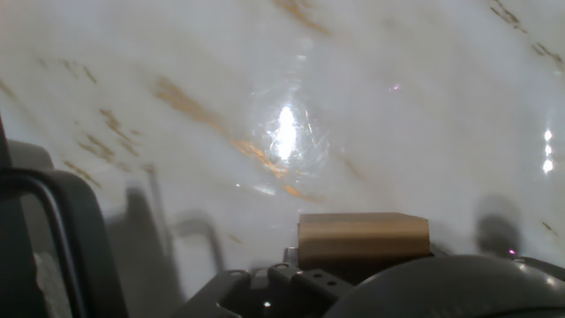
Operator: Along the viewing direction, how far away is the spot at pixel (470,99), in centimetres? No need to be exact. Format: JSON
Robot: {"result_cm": 25}
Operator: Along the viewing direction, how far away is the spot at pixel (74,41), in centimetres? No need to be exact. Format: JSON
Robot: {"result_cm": 26}
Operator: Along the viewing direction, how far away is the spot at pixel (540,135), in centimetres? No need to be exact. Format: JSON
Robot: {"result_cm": 25}
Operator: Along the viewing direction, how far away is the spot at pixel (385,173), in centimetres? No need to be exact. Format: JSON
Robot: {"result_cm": 25}
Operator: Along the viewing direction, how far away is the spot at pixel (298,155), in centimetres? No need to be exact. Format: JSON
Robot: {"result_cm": 25}
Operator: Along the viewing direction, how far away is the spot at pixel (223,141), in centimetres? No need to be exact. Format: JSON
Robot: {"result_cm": 25}
